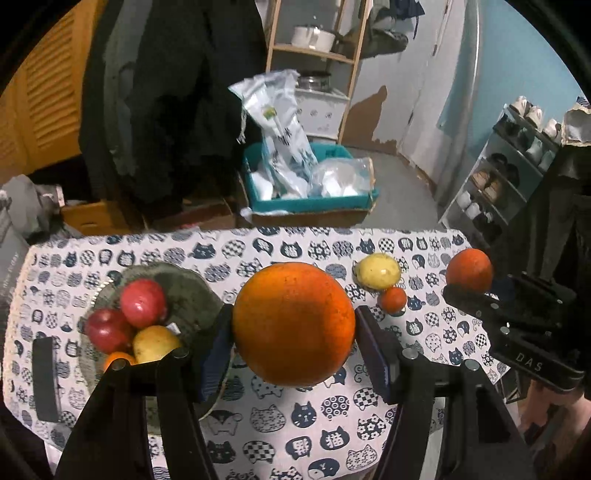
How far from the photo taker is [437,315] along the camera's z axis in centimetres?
37.5

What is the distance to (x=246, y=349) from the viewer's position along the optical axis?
0.302ft

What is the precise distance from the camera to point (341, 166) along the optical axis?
575 millimetres

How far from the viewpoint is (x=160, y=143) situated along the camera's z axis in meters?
0.417

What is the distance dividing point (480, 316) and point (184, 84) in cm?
59.3

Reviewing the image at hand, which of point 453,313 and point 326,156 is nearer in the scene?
point 453,313

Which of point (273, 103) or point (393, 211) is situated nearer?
point (273, 103)

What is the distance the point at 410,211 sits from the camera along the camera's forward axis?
126.8 centimetres

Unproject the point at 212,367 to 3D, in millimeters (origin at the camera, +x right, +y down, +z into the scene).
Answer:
(-30, 44, 71)

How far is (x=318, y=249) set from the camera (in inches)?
16.13

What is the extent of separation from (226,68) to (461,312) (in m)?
0.770

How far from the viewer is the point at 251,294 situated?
0.320 feet

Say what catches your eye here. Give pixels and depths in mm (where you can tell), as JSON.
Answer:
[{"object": "small tangerine", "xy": [393, 299], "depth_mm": 346}, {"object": "glass plate", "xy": [188, 291]}, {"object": "yellow fruit", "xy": [155, 343], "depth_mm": 213}, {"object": "small orange", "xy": [118, 355]}, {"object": "smaller orange", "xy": [469, 270], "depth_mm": 136}, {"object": "cat-print tablecloth", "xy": [314, 424], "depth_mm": 225}]

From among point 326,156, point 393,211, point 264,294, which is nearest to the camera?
point 264,294

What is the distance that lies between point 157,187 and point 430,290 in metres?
0.681

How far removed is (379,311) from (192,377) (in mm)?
361

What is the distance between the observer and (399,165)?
1.667 meters

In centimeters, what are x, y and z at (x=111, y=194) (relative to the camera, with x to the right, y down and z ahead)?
(-51.3, -15.5, 47.0)
